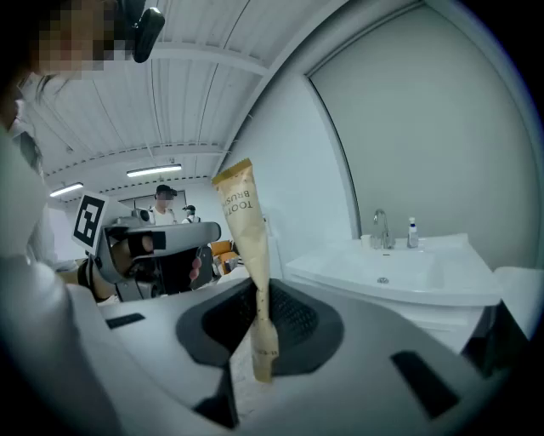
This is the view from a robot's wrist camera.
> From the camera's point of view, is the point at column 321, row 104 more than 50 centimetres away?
Yes
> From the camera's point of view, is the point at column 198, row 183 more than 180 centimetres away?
Yes
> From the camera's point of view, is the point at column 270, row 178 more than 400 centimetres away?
No
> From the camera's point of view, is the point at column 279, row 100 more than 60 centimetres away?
Yes
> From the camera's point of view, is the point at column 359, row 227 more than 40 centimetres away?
Yes
